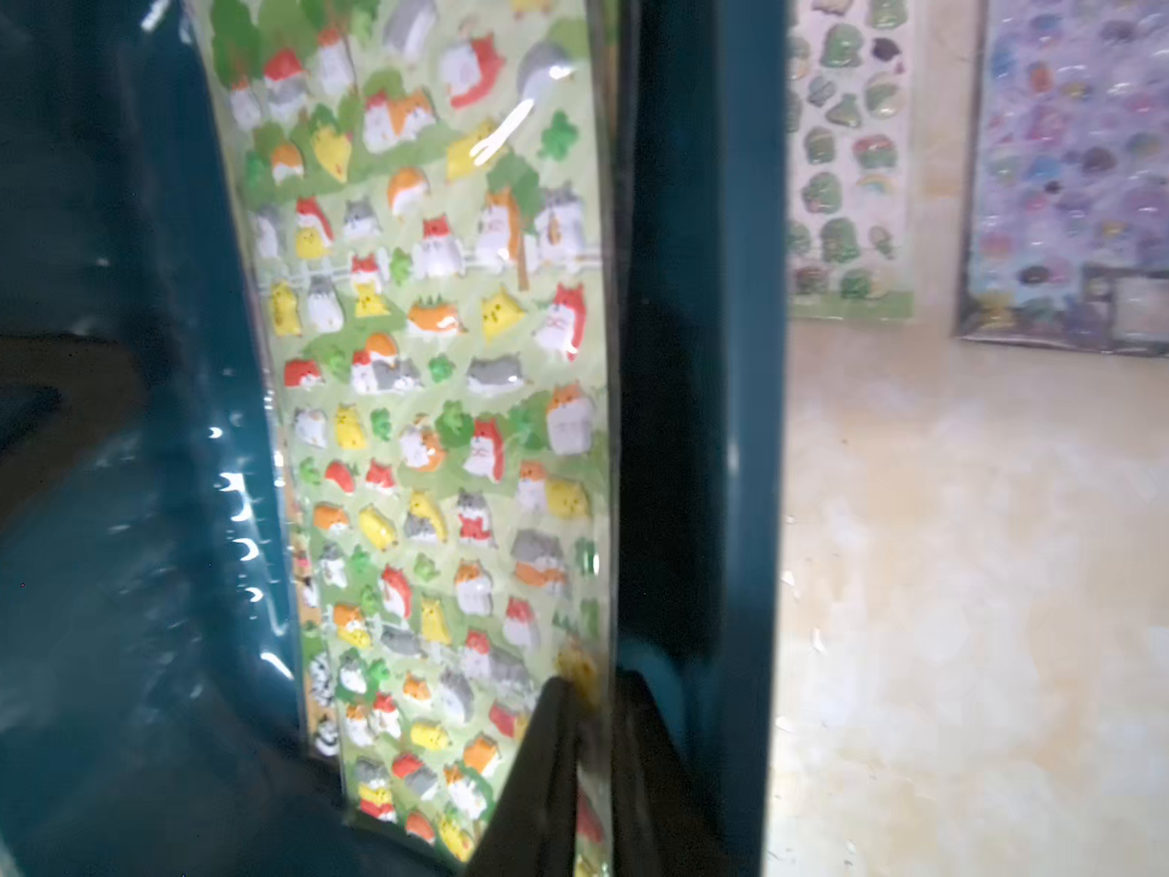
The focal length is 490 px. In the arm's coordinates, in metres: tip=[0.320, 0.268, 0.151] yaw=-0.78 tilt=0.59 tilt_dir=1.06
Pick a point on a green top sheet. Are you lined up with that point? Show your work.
Green top sheet: pixel (431, 366)
Going straight down, the gripper lands at: (599, 707)
Gap right in the image ≈ -0.035 m
Gap up in the image ≈ 0.062 m
Image right, in the arm's axes = (cos(yaw), sin(yaw)) = (cos(-0.78), sin(-0.78)) = (0.711, -0.703)
Image up, in the arm's axes = (-sin(yaw), cos(yaw)) = (0.703, 0.711)
Move = gap right × image right + gap up × image up = -0.035 × (0.711, -0.703) + 0.062 × (0.703, 0.711) = (0.019, 0.069) m
Target = tip + move = (0.320, 0.268) + (0.019, 0.069) = (0.339, 0.337) m
Distance to move = √(0.019² + 0.069²) = 0.072 m
Lined up (within 0.02 m)? 0.072 ≥ 0.02, so no
